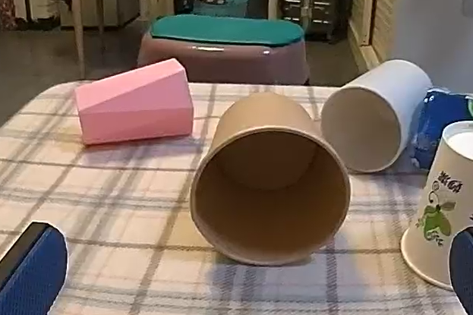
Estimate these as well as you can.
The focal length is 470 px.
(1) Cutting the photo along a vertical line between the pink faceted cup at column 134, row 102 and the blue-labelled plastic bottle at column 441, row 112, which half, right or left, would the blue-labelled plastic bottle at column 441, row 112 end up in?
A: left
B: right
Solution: B
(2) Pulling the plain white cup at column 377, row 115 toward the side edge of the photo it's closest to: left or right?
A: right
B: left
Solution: A
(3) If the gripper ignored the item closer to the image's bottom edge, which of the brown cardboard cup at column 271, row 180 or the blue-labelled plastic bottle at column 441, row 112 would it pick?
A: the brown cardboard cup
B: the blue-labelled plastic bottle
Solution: B
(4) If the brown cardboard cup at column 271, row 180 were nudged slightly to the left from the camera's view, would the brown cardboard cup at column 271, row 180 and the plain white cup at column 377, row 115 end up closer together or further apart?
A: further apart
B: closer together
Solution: A
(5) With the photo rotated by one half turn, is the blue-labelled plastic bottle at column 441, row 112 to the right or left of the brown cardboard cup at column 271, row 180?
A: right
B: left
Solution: B
